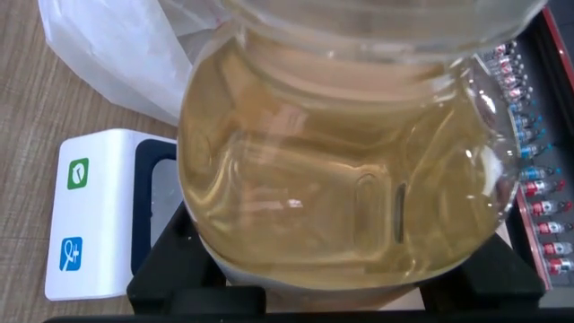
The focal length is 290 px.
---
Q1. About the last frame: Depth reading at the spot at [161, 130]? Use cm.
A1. 26.0cm.

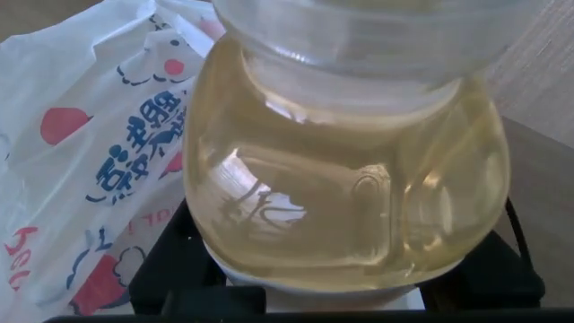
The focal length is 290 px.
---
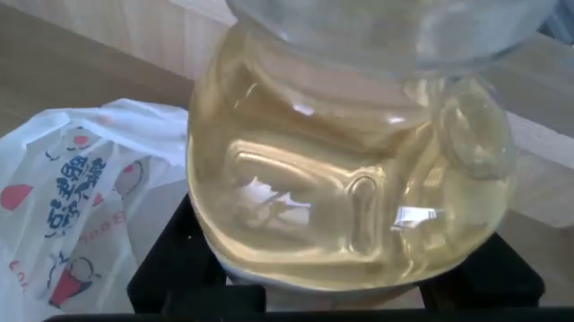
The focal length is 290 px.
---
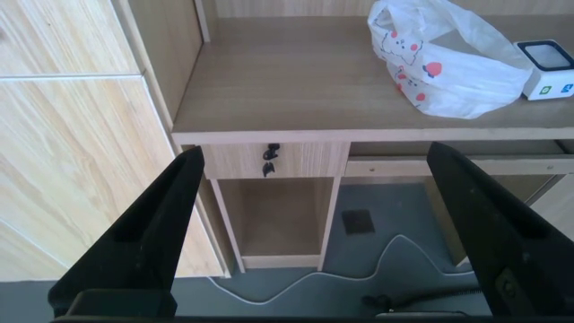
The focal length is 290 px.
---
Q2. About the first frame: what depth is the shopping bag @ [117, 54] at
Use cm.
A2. I'd estimate 17.5cm.

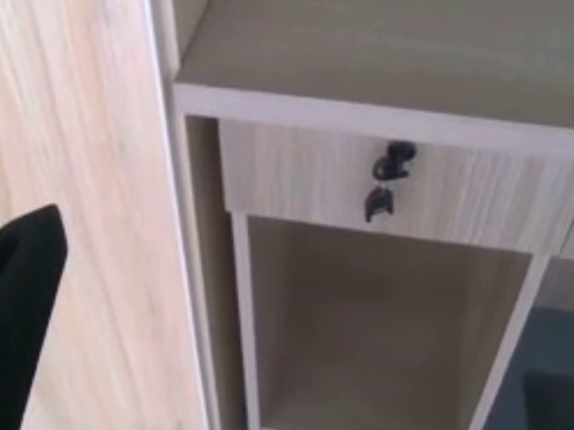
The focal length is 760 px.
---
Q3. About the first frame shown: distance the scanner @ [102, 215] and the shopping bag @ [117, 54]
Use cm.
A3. The distance is about 9.7cm.

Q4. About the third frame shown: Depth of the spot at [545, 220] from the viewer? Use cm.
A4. That's 54.0cm.

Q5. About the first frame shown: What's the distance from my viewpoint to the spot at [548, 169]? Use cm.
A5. The camera is 139.5cm from the spot at [548, 169].

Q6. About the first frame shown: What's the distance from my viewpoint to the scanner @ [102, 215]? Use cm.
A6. Looks like 16.8cm.

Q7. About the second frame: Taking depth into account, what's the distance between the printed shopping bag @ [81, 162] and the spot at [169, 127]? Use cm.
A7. The distance is about 6.1cm.

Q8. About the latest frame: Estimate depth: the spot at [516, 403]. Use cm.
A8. Somewhere near 114.6cm.

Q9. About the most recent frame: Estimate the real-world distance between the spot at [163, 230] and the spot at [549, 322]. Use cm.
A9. Best guess: 79.0cm.

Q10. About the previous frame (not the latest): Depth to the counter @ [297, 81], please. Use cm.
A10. Close to 60.5cm.

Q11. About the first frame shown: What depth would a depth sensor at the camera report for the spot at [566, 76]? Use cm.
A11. It's about 137.8cm away.

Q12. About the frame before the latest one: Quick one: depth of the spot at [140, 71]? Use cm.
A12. 42.0cm or so.

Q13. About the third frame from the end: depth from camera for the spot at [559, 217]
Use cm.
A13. 52.7cm, roughly.

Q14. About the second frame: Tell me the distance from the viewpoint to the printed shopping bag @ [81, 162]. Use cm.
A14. Approximately 19.2cm.

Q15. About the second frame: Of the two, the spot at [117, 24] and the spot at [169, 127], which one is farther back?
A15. Farther: the spot at [169, 127]

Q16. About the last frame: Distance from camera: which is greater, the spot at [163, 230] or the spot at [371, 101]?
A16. The spot at [163, 230], it's more distant.

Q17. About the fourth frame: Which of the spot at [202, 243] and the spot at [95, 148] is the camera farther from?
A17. The spot at [202, 243], by depth.

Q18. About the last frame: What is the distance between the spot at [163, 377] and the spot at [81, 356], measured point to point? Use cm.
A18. About 10.0cm, straight-line.

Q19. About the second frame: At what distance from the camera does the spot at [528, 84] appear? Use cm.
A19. Approximately 26.8cm.

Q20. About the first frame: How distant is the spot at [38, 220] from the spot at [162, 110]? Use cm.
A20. approx 10.2cm

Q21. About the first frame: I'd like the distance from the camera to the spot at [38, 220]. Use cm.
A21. About 17.6cm.

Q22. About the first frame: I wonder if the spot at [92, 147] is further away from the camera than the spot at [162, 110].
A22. Nope.

